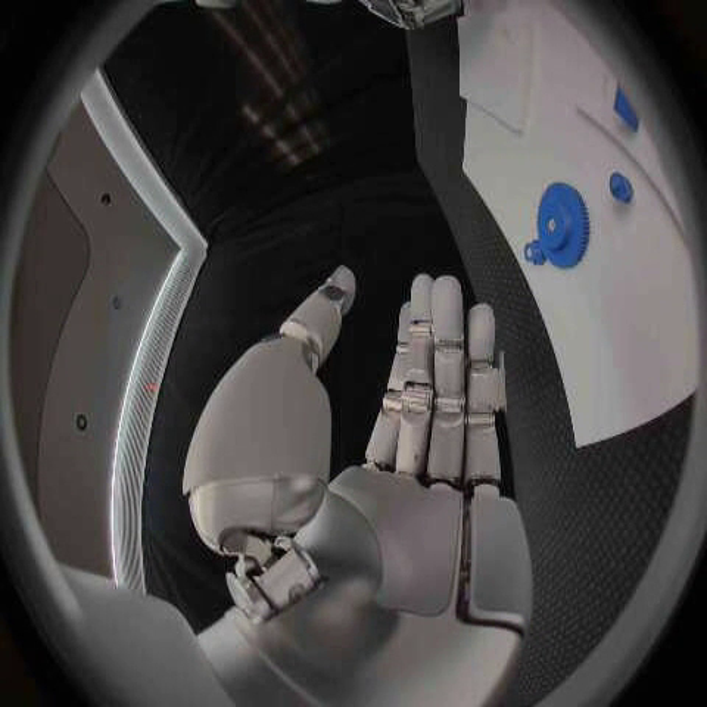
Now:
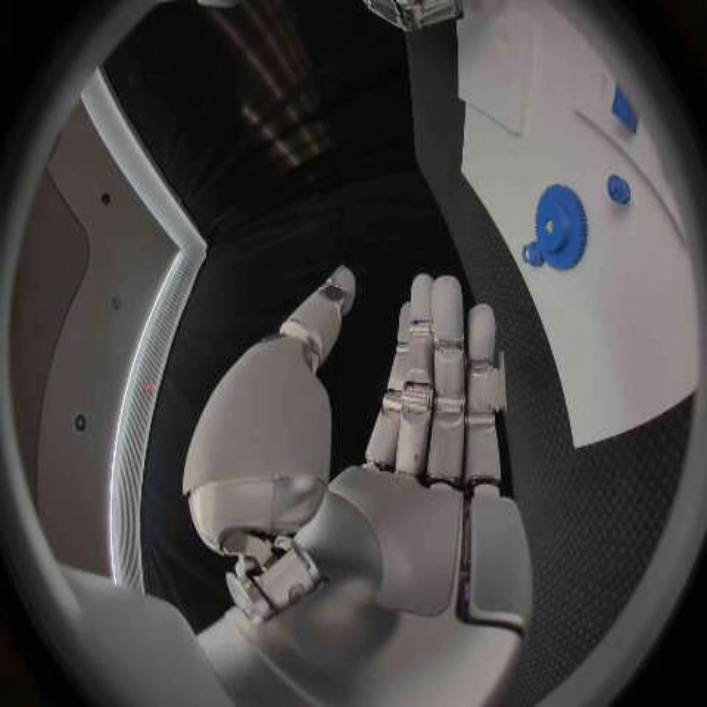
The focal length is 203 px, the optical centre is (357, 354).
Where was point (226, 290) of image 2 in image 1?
[226, 290]
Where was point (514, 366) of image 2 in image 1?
[515, 365]
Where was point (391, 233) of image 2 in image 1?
[391, 232]
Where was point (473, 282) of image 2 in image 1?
[474, 280]
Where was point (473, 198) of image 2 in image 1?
[474, 196]
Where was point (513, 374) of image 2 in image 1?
[514, 374]
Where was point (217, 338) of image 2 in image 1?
[217, 337]
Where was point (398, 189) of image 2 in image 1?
[398, 188]
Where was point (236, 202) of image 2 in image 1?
[236, 202]
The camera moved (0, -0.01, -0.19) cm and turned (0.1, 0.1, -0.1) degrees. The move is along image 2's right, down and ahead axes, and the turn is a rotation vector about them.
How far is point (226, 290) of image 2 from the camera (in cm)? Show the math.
Match in image 1: (226, 290)
Lens distortion: too large to triangulate
Estimated depth ≈ 116.2 cm
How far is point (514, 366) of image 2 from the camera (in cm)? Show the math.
Match in image 1: (515, 365)
Lens distortion: too large to triangulate
Estimated depth ≈ 23.9 cm
